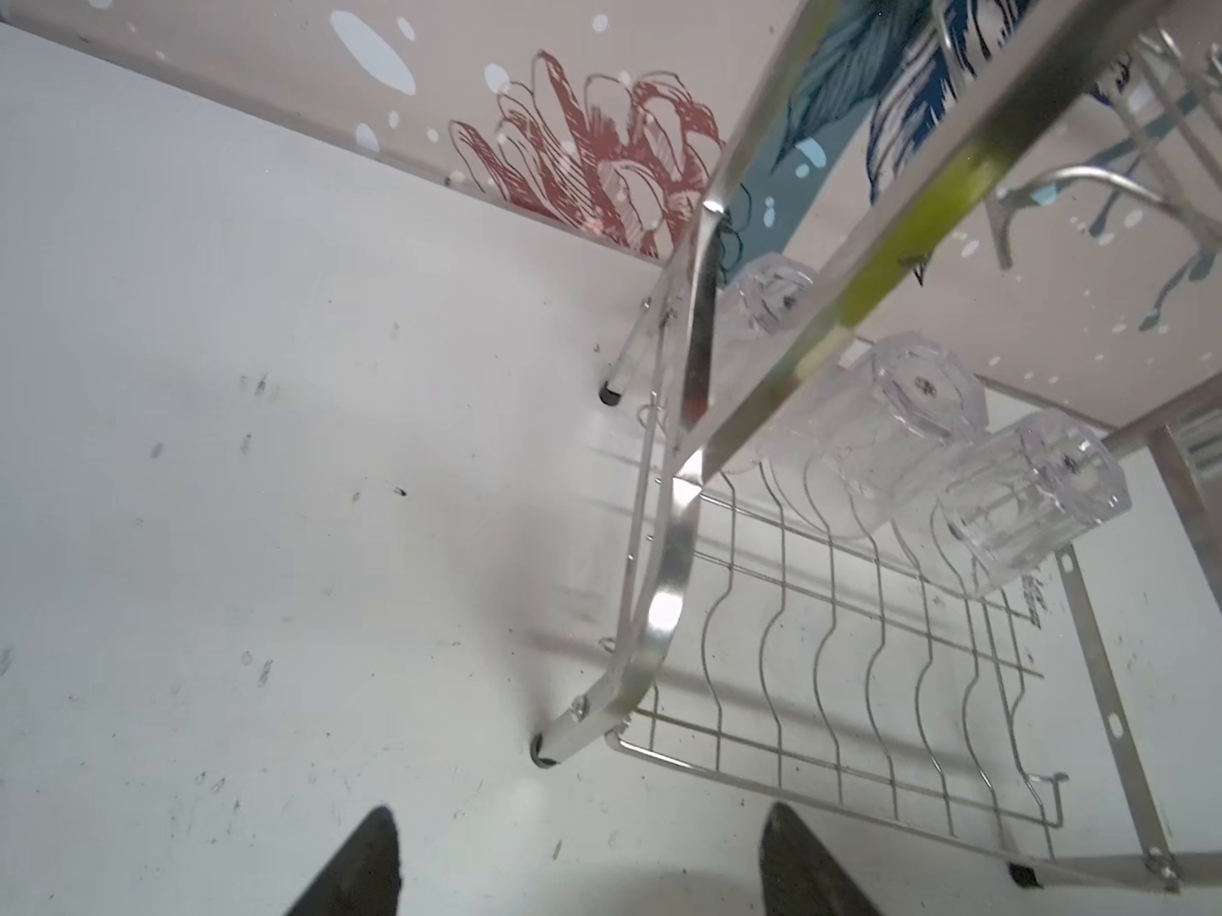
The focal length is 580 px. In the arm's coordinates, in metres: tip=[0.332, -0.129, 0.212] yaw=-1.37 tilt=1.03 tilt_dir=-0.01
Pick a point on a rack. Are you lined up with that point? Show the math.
Rack: at (805, 677)
Spot straight below the gripper: (423, 849)
Offset right in the picture ~ 0.226 m
Offset up in the picture ~ 0.088 m
Picture right, in the arm's axes = (cos(yaw), sin(yaw)) = (cos(-1.37), sin(-1.37)) = (0.199, -0.980)
Picture up, in the arm's axes = (-sin(yaw), cos(yaw)) = (0.980, 0.199)
Move = offset right * picture right + offset up * picture up = 0.226 * (0.199, -0.980) + 0.088 * (0.980, 0.199) = (0.131, -0.204) m
Goal = tip + move = (0.332, -0.129) + (0.131, -0.204) = (0.463, -0.333) m
Length of the move = sqrt(0.131**2 + (-0.204)**2) = 0.242 m
Lined up (within 0.02 m)? 0.242 >= 0.02, so no
